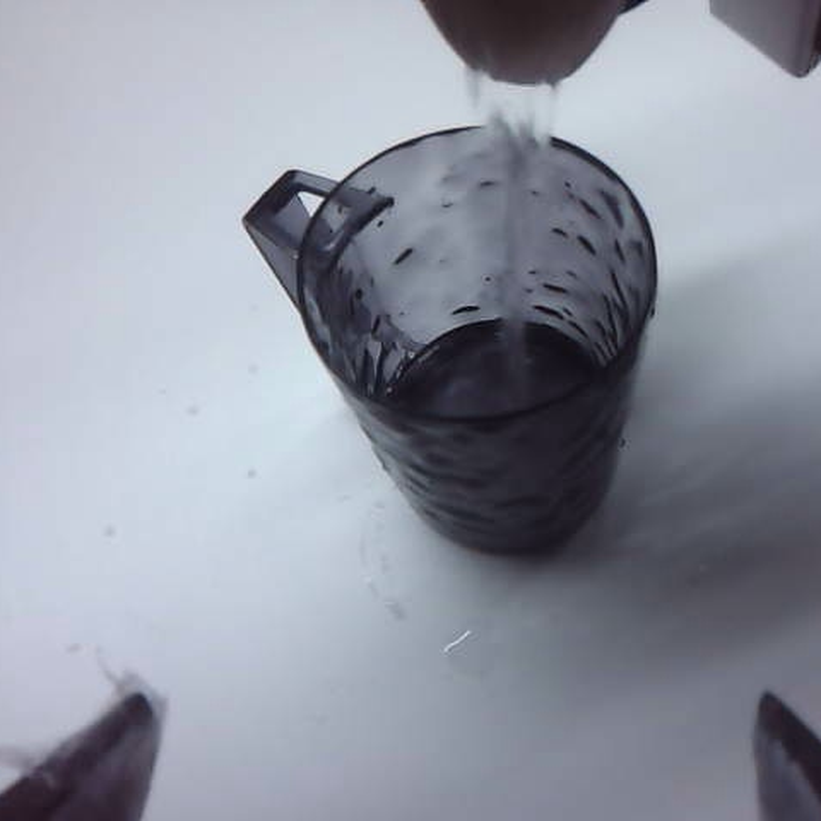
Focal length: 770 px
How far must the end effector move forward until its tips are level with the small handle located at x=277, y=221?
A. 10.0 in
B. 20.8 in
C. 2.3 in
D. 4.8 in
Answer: D
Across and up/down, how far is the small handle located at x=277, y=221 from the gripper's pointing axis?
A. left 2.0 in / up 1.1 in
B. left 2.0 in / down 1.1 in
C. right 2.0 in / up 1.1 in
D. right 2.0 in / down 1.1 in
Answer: A
